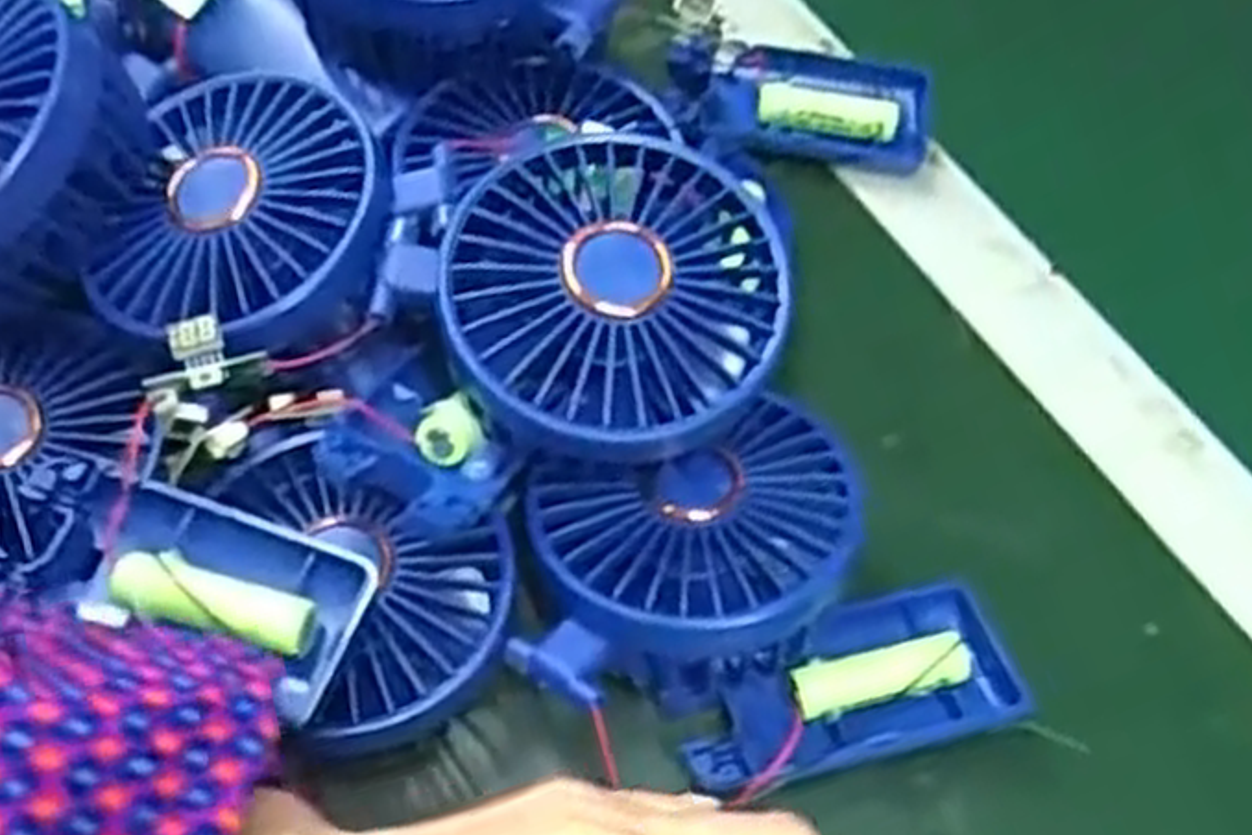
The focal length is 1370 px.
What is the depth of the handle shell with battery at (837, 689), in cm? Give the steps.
Endpoints: (680, 754), (1013, 663)
True size ~ 9.4 cm
Apparent size = sqrt((1013 - 680)**2 + (754 - 663)**2) = 345 px
Distance from the camera = focal length * true size / apparent size = 1370 * 9.4 / 345 = 37.3 cm
